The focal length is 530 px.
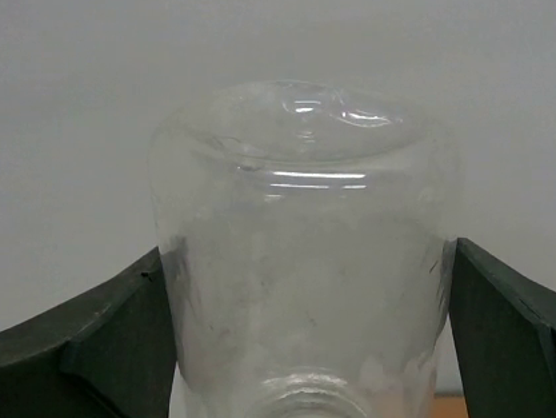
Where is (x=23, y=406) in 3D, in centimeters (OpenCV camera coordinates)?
(-3.2, 2.5, 7.0)

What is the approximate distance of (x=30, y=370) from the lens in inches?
2.85

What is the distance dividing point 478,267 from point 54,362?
0.282ft

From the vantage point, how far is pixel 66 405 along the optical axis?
8.1 cm

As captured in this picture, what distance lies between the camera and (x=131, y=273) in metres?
0.122

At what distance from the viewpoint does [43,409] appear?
75 mm

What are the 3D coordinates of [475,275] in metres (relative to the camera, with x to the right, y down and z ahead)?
(0.045, 0.015, 0.117)

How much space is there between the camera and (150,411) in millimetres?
117

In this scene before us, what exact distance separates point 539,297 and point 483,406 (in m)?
0.033

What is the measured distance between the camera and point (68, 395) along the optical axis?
82 millimetres

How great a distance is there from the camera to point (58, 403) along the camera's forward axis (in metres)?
0.079

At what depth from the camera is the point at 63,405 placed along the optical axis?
0.080m

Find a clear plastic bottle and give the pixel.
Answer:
(307, 291)
